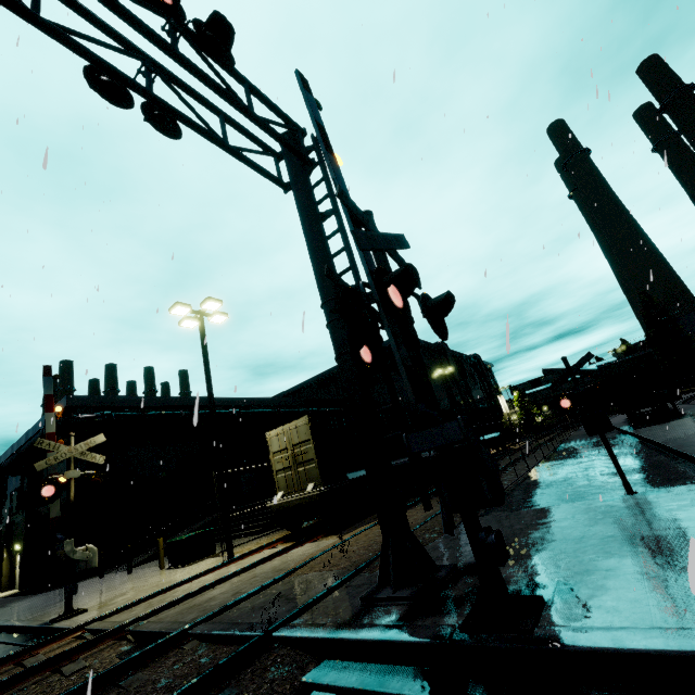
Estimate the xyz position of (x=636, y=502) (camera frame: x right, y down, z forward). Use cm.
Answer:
(502, 268, 603)

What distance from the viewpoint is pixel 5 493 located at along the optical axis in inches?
1239

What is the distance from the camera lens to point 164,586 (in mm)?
10406

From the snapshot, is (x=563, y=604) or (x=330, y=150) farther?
(x=330, y=150)

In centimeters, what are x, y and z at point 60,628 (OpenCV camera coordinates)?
(-719, 702, 870)

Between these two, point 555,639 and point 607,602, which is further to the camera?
point 607,602

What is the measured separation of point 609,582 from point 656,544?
3.80 feet

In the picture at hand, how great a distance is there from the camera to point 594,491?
8789mm

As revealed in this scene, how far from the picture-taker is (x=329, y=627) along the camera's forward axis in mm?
4328

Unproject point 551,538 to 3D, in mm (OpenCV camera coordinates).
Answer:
(3172, 2969, 5414)

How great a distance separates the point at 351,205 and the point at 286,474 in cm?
1175

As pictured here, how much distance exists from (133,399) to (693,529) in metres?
28.4

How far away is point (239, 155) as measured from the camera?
665cm

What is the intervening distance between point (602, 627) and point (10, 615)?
2020 cm

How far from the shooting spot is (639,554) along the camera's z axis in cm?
405

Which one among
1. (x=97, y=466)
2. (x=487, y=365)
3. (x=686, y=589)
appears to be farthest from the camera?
(x=487, y=365)

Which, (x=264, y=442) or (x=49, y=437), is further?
(x=264, y=442)

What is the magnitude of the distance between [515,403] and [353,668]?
75.2 meters

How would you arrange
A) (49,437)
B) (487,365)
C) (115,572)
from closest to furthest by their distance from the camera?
(49,437), (115,572), (487,365)

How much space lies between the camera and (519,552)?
17.0 ft

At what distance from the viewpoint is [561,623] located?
3.12 m

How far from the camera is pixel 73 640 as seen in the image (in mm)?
7777

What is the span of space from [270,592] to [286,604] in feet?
3.81
